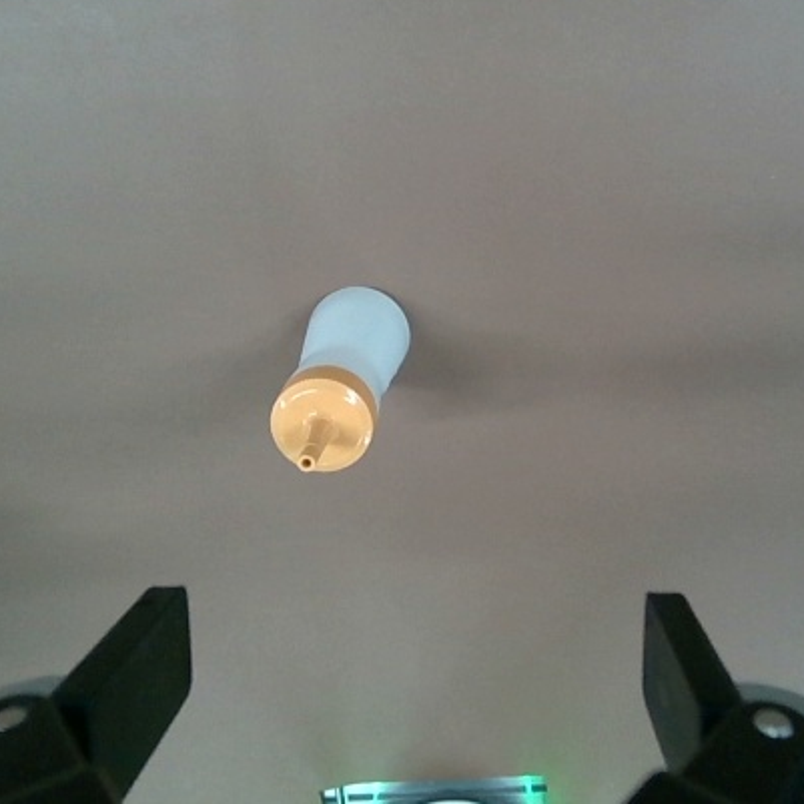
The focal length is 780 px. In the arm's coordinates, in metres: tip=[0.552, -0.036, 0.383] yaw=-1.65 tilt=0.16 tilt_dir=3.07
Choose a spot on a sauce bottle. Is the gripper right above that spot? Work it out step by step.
Sauce bottle: pixel (341, 385)
Spot straight below the gripper: (451, 263)
Gap right in the image ≈ -0.054 m
Gap up in the image ≈ -0.032 m
Image right, in the arm's axes = (cos(yaw), sin(yaw)) = (cos(-1.65), sin(-1.65)) = (-0.079, -0.997)
Image up, in the arm's axes = (-sin(yaw), cos(yaw)) = (0.997, -0.079)
Move = gap right * image right + gap up * image up = -0.054 * (-0.079, -0.997) + (-0.032) * (0.997, -0.079) = (-0.028, 0.056) m
New position = tip + move = (0.552, -0.036) + (-0.028, 0.056) = (0.524, 0.020) m
Distance to move = sqrt((-0.028)^2 + 0.056^2) = 0.063 m
Lined up (within 0.02 m)? 0.063 >= 0.02, so no
